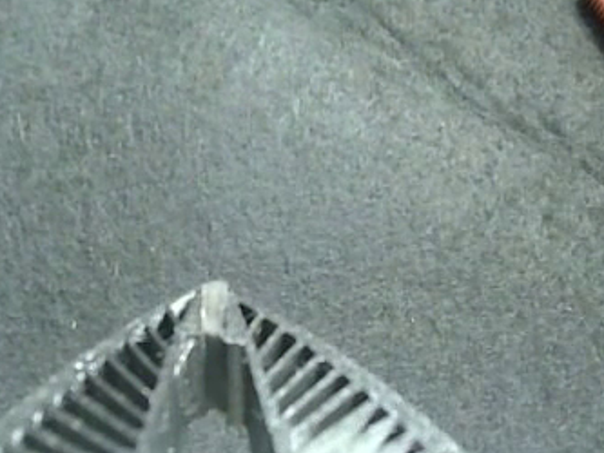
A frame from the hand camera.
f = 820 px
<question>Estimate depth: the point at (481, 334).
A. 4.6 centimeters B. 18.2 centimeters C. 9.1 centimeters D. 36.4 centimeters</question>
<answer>B</answer>
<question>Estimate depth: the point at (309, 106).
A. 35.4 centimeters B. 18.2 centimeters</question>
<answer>B</answer>
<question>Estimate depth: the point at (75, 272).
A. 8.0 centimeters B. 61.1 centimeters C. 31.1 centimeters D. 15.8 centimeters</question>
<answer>D</answer>
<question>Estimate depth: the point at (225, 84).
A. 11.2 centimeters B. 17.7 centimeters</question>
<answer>B</answer>
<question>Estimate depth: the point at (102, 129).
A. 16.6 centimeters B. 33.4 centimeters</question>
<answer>A</answer>
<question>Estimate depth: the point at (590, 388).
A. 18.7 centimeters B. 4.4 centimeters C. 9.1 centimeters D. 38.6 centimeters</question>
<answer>A</answer>
